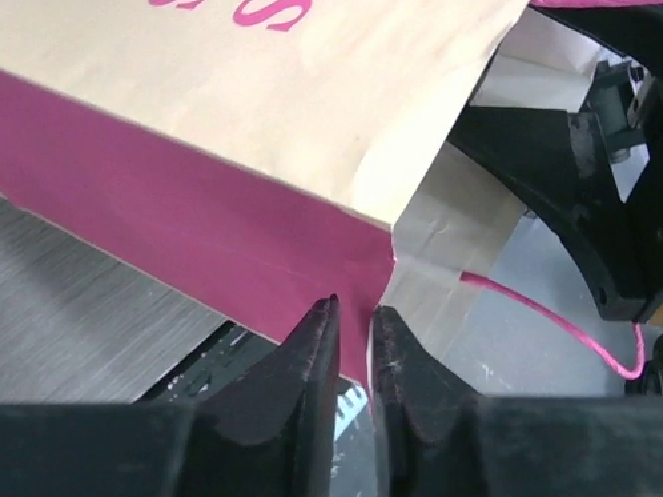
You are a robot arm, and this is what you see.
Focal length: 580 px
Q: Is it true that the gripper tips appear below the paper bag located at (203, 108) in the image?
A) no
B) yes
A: B
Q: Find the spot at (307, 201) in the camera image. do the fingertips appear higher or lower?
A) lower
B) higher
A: A
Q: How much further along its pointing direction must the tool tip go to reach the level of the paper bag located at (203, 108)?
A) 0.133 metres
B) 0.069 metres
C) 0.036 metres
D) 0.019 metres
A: C
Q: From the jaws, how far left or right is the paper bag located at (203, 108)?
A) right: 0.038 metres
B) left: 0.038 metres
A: B
